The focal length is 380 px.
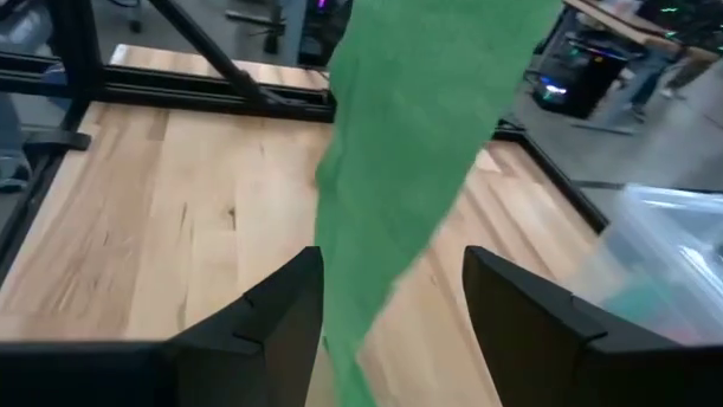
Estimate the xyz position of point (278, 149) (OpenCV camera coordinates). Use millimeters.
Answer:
(-118, -77, 545)

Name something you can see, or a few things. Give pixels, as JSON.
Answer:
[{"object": "hanging strip", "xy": [427, 157]}]

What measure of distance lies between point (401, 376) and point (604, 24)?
135.64 inches

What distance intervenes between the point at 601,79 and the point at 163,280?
3.606 m

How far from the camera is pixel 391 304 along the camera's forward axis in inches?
15.95

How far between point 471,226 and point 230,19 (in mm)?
2912

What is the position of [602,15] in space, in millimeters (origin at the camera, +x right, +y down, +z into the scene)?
(1824, -1416, 2846)

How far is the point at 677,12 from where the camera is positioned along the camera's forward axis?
281.9cm

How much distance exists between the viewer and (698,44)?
2.822 metres

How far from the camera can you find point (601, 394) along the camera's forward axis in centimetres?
5.5

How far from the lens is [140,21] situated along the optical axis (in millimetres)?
2415

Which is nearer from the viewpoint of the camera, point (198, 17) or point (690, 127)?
point (198, 17)

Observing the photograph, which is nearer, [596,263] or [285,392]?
[285,392]

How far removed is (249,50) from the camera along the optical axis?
2.537 metres

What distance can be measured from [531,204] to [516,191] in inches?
1.26

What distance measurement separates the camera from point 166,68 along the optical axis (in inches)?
24.45

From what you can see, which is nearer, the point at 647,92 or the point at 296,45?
the point at 296,45

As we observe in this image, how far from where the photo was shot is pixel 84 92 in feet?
1.652
